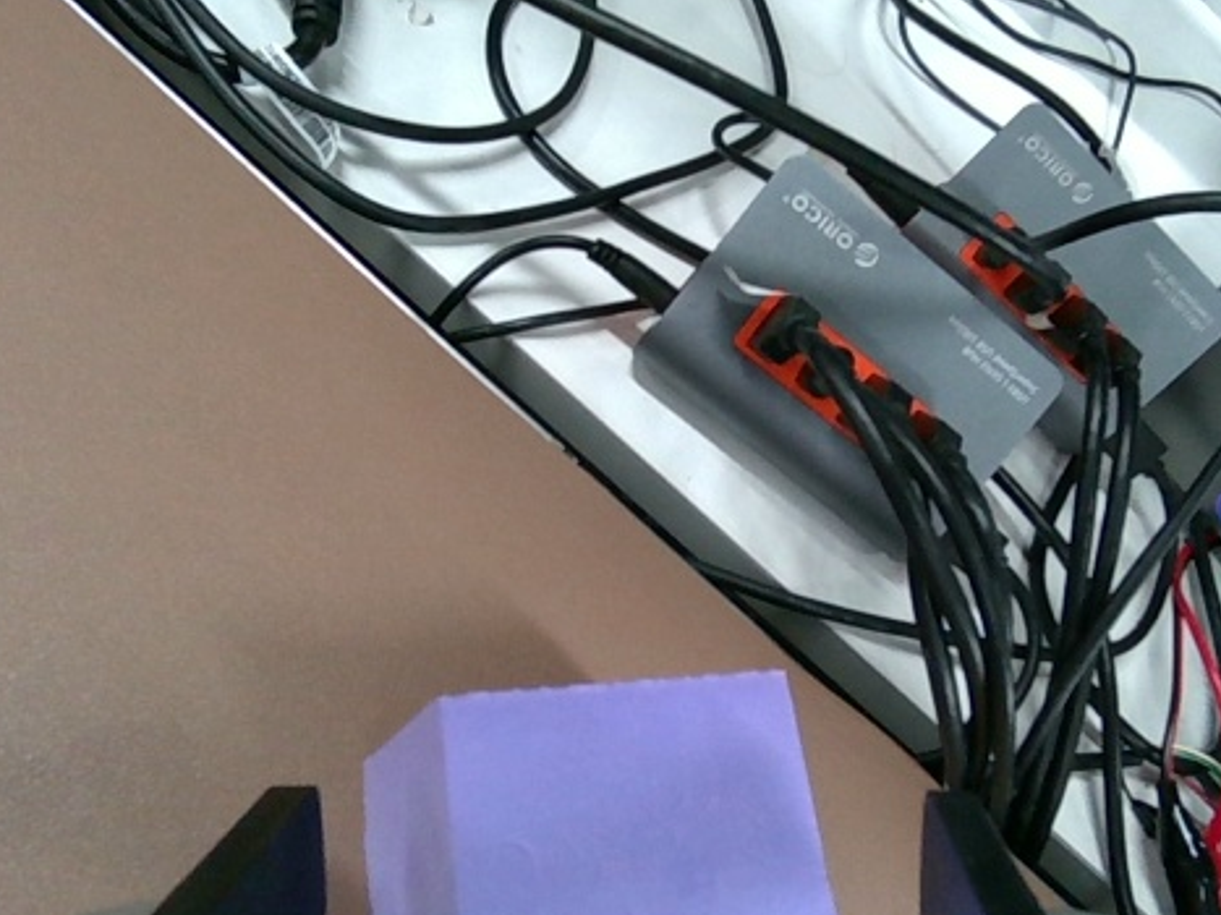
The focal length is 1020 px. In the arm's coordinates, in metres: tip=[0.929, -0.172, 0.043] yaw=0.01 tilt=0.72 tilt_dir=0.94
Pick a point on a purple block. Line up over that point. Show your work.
Purple block: at (600, 877)
Where the gripper would land: (621, 846)
Error right in the picture ≈ -0.010 m
Error up in the picture ≈ -0.007 m
Picture right, in the arm's axes = (cos(yaw), sin(yaw)) = (cos(0.01), sin(0.01)) = (1.000, 0.010)
Picture up, in the arm's axes = (-sin(yaw), cos(yaw)) = (-0.010, 1.000)
Move = error right × picture right + error up × picture up = -0.010 × (1.000, 0.010) + (-0.007) × (-0.010, 1.000) = (-0.010, -0.007) m
Target = tip + move = (0.929, -0.172) + (-0.010, -0.007) = (0.919, -0.179) m
Length of the move = √((-0.010)² + (-0.007)²) = 0.012 m
Lined up before the move (within 0.02 m)? 0.012 < 0.02, so yes
